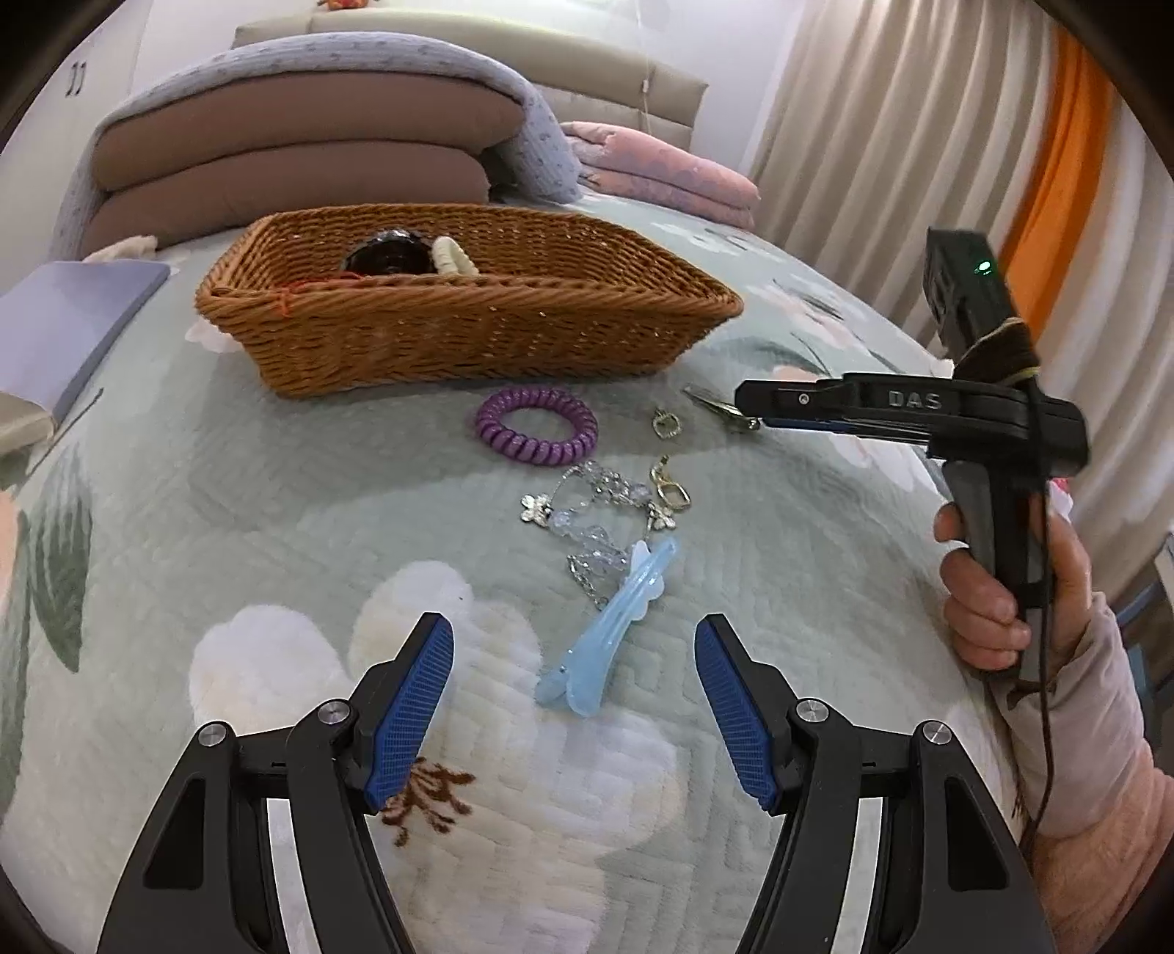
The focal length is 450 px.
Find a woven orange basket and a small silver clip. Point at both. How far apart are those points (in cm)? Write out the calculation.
Woven orange basket: at (569, 296), depth ≈ 17.8 cm
Small silver clip: at (698, 395), depth ≈ 27.4 cm
Gap in the image plane ≈ 8.2 cm
Depth gap = 27.4 − 17.8 = 9.6 cm
Straight-line distance = √(gap in the image plane² + depth gap²) = √(8.2² + 9.6²) = 12.6 cm
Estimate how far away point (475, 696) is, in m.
0.120
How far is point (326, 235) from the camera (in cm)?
24.2
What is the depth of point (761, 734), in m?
0.070
